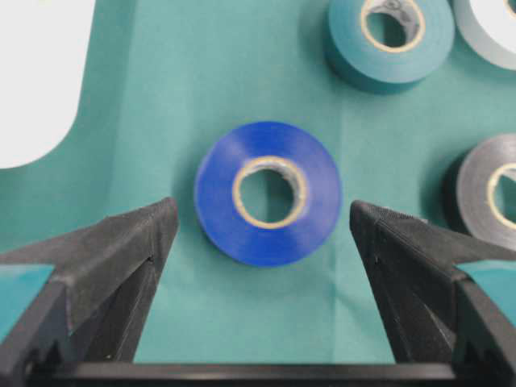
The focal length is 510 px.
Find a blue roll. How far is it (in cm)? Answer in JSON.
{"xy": [278, 147], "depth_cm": 25.9}
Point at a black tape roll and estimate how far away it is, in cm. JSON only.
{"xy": [472, 211], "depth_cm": 26.5}
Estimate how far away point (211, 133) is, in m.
0.276
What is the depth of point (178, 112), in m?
0.276
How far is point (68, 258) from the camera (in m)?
0.106
